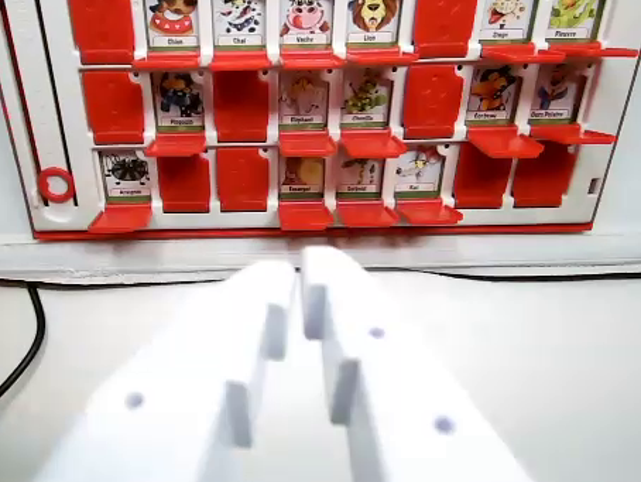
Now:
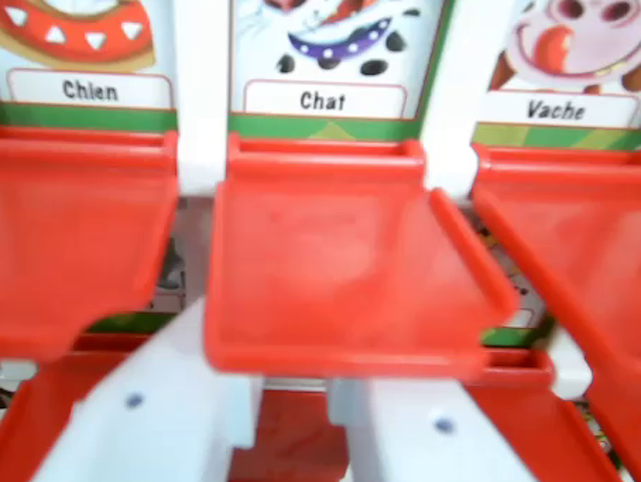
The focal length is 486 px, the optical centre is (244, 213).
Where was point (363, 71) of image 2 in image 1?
[249, 30]
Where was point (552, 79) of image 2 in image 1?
[300, 30]
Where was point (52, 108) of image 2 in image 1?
[165, 47]
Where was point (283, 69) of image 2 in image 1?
[227, 31]
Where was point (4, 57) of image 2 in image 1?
[153, 33]
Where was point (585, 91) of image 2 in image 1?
[310, 32]
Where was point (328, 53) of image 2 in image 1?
[239, 26]
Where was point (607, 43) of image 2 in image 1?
[311, 18]
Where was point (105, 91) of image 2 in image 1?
[179, 41]
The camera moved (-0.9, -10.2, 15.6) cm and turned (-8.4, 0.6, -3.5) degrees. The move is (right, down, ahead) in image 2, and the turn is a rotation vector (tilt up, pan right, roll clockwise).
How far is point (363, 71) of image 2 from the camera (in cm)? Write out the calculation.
In image 1: (249, 30)
Lens distortion: small
Corrected for the turn = (249, 30) rotated by (8.4, -0.6, 3.5) degrees = (258, -56)
Parallax in y = -56 - 71 = -127 px
Pixels from centre = -56 - 213 = -269 px
Depth = (focal length · move down - pixels from centre · move ahead) / parallax = (486 · (-10.2) - (-269) · 15.6) / (-127) = (-4957.2 - (-4196.4)) / (-127) = -760.8 / (-127) = 6.0 cm
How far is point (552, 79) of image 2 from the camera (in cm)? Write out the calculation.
In image 1: (300, 30)
Lens distortion: small
Corrected for the turn = (300, 30) rotated by (8.4, -0.6, 3.5) degrees = (313, -52)
Parallax in x = 313 - 552 = -239 px
Pixels from centre = 313 - 244 = 69 px
Depth = (focal length · move right - pixels from centre · move ahead) / parallax = (486 · (-0.9) - 69 · 15.6) / (-239) = (-437.4 - 1076.4) / (-239) = -1513.8 / (-239) = 6.3 cm
